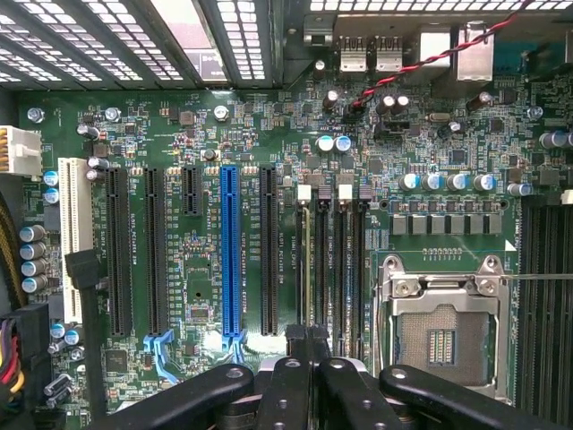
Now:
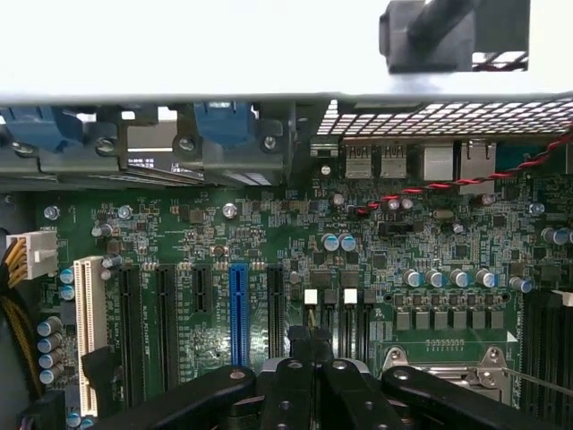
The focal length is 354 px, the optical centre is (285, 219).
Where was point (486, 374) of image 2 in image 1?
[484, 281]
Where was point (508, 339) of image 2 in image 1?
[507, 248]
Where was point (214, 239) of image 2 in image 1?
[205, 143]
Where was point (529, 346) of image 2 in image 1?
[528, 253]
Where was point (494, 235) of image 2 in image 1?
[492, 140]
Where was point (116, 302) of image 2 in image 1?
[103, 209]
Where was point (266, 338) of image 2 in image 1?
[258, 245]
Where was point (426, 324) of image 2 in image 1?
[423, 229]
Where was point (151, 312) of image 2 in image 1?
[139, 220]
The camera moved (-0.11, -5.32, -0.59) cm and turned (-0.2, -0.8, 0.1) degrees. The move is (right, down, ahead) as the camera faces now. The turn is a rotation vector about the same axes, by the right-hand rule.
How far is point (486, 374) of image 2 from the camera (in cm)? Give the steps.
In image 1: (484, 281)
Lens distortion: small
With the camera's turn undone = (484, 281) rotated by (0.2, 0.8, -0.1) degrees = (491, 280)
Disparity in y = 280 − 374 = -94 px
Pixels from centre = 280 − 219 = 61 px
Depth = (focal length × move down − pixels from centre × move ahead) / disparity = (354 × (-5.32) − 61 × (-0.59)) / (-94) = (-1883.28 − (-35.99)) / (-94) = -1847.29 / (-94) = 19.7 cm
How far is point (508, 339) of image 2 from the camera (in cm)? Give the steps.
In image 1: (507, 248)
Lens distortion: small
With the camera's turn undone = (507, 248) rotated by (0.2, 0.8, -0.1) degrees = (514, 247)
Disparity in y = 247 − 339 = -92 px
Pixels from centre = 247 − 219 = 28 px
Depth = (focal length × move down − pixels from centre × move ahead) / disparity = (354 × (-5.32) − 28 × (-0.59)) / (-92) = (-1883.28 − (-16.52)) / (-92) = -1866.76 / (-92) = 20.3 cm
